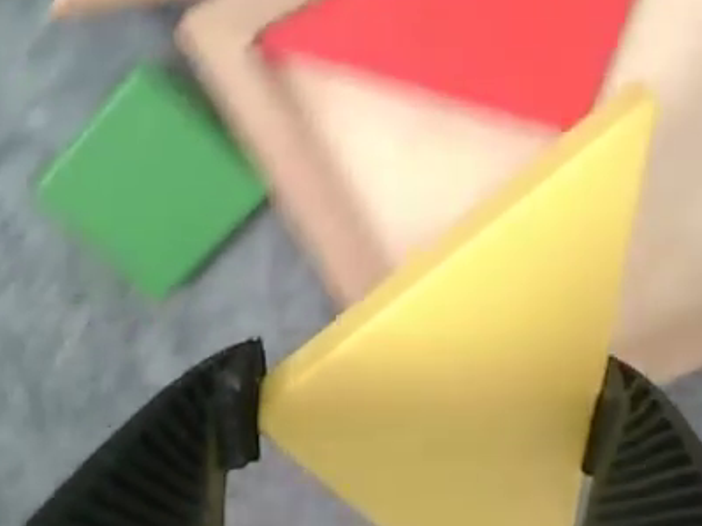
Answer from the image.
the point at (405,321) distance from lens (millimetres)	116
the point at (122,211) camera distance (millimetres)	162
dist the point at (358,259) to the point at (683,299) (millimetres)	78
